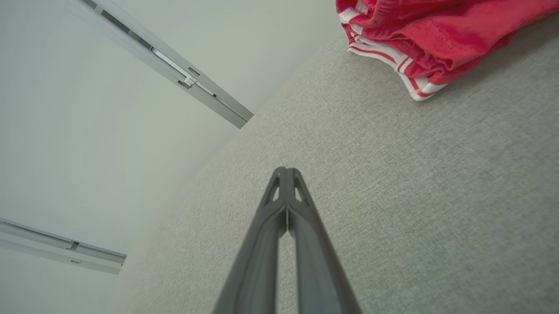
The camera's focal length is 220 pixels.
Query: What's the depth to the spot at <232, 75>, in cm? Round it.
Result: 67
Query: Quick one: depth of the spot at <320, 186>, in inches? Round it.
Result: 8
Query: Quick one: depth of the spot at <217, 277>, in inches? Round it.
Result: 9
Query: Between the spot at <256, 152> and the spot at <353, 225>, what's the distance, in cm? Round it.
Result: 19
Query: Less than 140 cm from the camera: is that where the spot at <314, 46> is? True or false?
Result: True
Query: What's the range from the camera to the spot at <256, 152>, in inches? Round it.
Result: 12
